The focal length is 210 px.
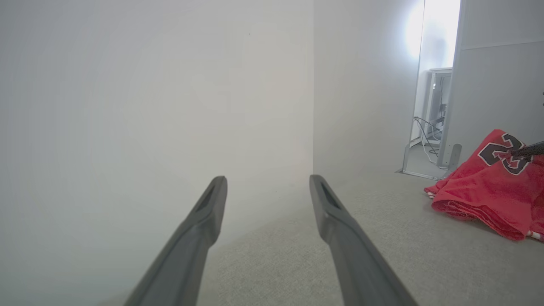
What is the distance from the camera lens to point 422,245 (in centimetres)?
27.6

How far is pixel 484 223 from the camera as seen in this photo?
306 mm

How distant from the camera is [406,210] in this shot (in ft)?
1.187

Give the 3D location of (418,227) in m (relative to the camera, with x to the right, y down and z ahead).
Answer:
(0.227, 0.125, 0.313)

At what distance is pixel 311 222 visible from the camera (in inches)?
13.90

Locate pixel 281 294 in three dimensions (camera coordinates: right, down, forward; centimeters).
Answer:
(1.2, 16.3, 22.4)

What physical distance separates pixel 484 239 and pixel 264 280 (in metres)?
0.308

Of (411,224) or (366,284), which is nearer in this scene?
(366,284)

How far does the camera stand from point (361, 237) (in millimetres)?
69

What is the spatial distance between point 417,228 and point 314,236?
159 mm

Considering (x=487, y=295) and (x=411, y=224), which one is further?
(x=411, y=224)

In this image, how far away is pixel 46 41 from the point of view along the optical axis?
235mm

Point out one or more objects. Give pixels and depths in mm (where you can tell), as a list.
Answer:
- counter (419, 255): 260 mm
- garment (480, 191)

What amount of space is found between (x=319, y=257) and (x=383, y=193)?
0.238 m

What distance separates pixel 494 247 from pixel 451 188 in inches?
4.83

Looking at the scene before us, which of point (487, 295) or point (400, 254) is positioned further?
point (400, 254)

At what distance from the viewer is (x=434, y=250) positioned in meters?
0.263

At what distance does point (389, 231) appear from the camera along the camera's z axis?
31.0 centimetres
